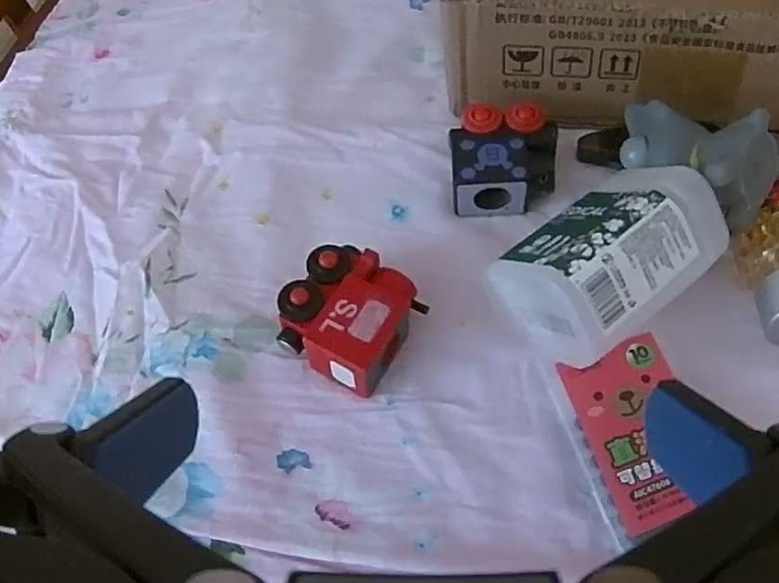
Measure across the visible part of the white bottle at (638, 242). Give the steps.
Actual size ≈ 9.1 cm
Opposite edges: (520, 330), (711, 189)
Apparent size = √((711 - 520)² + (330 - 189)²) = 237 px
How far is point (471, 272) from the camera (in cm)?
30.2
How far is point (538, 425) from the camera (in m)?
0.26
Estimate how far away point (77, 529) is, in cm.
6.8
